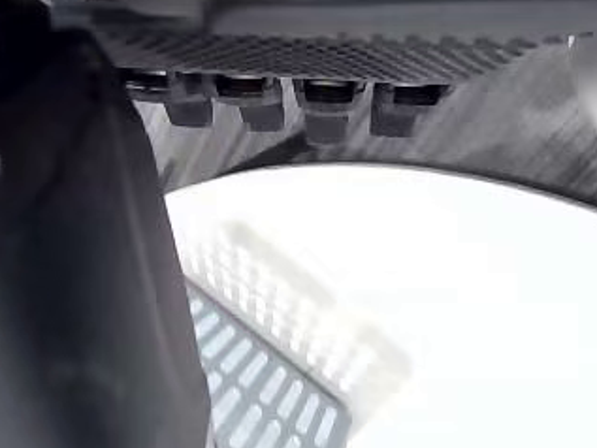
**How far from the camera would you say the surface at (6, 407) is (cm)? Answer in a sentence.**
Measured from the camera, the surface at (6, 407) is 5.3 centimeters away.

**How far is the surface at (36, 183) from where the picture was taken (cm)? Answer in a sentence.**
In this image, the depth of the surface at (36, 183) is roughly 5.0 centimeters.

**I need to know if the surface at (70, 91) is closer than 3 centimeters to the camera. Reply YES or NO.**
NO.

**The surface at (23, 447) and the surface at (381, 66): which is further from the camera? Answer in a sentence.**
Looking at the surface at (23, 447) and the surface at (381, 66), the one further back is the surface at (381, 66).

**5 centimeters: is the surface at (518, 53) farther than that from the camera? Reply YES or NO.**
YES.

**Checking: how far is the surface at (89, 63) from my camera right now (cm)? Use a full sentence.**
The distance from the camera to the surface at (89, 63) comes out to 5.5 centimeters.

